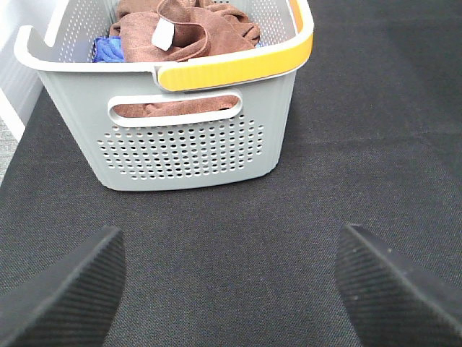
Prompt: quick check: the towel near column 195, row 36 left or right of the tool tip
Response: I'm going with left.

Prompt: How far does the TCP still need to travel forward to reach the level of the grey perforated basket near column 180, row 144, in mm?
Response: That'd be 242 millimeters.

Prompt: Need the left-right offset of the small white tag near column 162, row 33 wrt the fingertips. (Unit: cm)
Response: For the small white tag near column 162, row 33: 7.9 centimeters left.

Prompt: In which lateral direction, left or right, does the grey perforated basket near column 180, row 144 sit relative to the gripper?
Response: Should be left.

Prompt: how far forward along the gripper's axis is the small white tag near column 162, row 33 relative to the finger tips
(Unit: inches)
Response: It's 14.8 inches.

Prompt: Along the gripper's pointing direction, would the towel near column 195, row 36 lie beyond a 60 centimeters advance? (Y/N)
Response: N

